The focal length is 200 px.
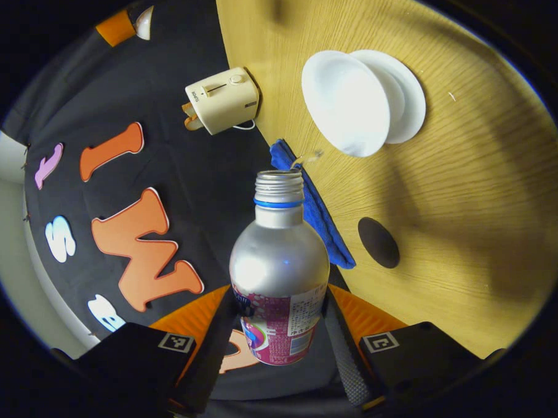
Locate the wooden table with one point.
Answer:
[472, 218]

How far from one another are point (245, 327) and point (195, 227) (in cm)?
44.4

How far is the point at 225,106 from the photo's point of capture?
37.3cm

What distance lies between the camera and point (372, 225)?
259 mm

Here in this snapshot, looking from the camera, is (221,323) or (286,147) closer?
(221,323)

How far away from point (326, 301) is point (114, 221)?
652 millimetres

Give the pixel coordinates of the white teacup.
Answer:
(346, 101)

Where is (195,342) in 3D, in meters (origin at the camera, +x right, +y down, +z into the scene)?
(-0.038, 0.069, 0.064)

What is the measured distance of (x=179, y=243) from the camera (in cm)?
48.6

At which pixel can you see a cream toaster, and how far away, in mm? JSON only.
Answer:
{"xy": [221, 99], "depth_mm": 356}

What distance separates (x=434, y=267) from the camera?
0.158 meters

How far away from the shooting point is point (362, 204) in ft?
0.856

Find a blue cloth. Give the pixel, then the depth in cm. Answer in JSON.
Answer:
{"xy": [312, 209], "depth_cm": 42.0}

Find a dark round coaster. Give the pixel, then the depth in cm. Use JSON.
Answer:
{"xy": [378, 242], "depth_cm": 26.1}

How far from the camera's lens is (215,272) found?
48.8cm

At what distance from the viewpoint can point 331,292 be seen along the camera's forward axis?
121 mm

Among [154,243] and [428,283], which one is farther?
[154,243]

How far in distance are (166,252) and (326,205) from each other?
44.4 cm

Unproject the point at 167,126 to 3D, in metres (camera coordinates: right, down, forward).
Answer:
(-0.356, -0.302, 0.506)

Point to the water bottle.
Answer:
(279, 273)

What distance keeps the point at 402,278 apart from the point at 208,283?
1.523 feet

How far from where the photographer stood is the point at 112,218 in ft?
1.515
